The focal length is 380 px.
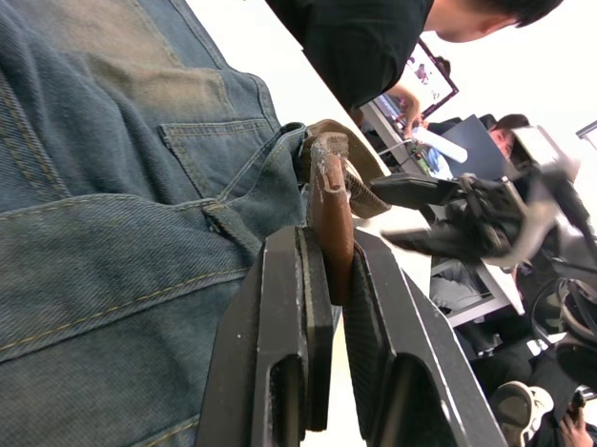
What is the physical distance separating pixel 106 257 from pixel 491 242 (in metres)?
0.23

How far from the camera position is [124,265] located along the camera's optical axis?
14.8cm

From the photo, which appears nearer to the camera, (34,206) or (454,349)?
(454,349)

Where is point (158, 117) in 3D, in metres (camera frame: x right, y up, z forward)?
(-0.083, 0.063, 0.223)

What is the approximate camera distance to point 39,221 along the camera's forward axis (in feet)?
0.44

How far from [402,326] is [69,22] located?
0.799 ft

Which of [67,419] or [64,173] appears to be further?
[64,173]

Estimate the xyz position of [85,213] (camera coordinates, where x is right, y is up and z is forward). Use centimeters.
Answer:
(-8.5, 0.4, 14.9)

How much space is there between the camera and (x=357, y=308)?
72mm

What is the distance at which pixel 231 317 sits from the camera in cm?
6.5

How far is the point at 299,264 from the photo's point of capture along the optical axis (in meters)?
0.07

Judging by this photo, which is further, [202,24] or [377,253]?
[202,24]

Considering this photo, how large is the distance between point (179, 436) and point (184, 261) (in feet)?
0.23

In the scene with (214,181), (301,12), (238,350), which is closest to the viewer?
(238,350)

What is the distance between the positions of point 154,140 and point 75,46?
0.07m

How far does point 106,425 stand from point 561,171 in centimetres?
25.6

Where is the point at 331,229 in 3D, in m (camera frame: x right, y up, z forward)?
(0.007, -0.001, 0.078)

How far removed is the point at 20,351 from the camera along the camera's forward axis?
11.2 cm

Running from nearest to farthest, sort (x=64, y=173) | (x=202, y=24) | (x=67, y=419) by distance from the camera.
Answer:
(x=67, y=419), (x=64, y=173), (x=202, y=24)

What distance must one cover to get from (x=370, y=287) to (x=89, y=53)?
0.703ft

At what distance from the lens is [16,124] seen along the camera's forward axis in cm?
15.0

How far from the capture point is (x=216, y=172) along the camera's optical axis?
24.0 cm

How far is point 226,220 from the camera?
20.9cm
